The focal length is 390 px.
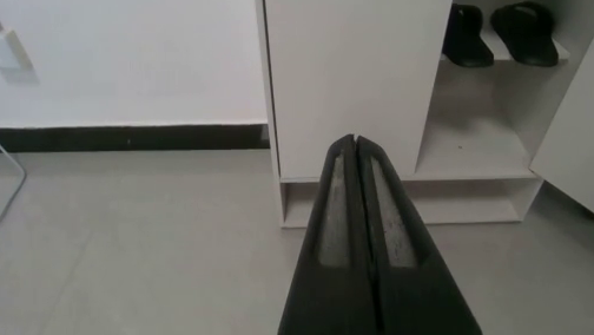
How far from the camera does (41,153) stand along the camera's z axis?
1085 mm

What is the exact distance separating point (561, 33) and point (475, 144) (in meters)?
0.27

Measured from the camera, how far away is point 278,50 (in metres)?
0.57

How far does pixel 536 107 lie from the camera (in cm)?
76.2

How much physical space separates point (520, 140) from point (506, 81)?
0.16 metres

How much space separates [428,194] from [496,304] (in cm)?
28.4

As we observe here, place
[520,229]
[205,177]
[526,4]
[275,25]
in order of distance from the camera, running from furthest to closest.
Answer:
[205,177], [520,229], [526,4], [275,25]

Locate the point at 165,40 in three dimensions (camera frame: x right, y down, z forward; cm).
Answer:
(-29.6, -28.7, 88.5)

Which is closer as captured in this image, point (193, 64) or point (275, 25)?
point (275, 25)

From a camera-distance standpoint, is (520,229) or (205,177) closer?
(520,229)

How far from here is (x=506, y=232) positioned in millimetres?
847

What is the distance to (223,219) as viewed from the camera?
89.9cm

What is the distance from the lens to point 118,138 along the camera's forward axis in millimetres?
1055

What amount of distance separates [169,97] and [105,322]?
52.9 cm

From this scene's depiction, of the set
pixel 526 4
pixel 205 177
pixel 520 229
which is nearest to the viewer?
pixel 526 4

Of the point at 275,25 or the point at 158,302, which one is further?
the point at 158,302

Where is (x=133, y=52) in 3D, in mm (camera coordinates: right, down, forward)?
(-375, -265, 904)

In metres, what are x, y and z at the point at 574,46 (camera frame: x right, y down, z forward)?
(0.489, -0.213, 0.636)

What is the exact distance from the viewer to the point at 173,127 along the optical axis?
1.03 meters

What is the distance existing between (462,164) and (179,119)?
0.71 meters

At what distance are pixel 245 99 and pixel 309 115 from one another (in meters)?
0.37

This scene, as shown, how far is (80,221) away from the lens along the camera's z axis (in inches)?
35.91

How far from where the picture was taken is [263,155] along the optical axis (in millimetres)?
1044
